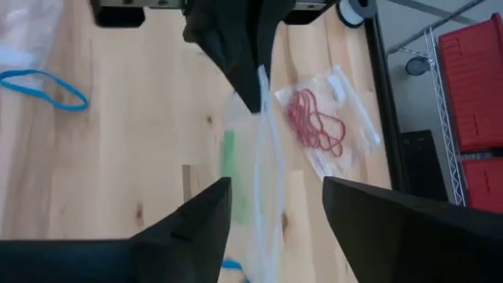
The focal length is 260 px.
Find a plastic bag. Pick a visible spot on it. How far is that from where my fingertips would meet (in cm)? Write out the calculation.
Where the fingertips would meet: pixel (277, 186), depth ≈ 10.9 cm
Plastic bag: pixel (332, 128), depth ≈ 41.7 cm
Forward = object depth - fingertip depth = 41.7 - 10.9 = 30.8 cm
Right of the fingertips ≈ 12.0 cm
Down from the fingertips ≈ -4.3 cm
Distance = √(forward² + right² + down²) = √(30.8² + 12.0² + (-4.3)²) = 33.3 cm
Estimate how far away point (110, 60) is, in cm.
30.5
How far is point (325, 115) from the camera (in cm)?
41.7
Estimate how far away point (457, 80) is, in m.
1.11
